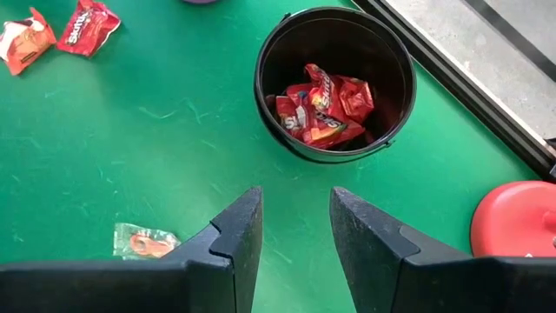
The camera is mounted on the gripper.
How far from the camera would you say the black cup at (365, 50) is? 30.1 centimeters
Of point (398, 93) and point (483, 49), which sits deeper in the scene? point (483, 49)
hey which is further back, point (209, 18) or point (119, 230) point (209, 18)
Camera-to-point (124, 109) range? 36.7 centimeters
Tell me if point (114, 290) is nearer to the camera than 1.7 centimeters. no
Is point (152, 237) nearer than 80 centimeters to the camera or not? yes
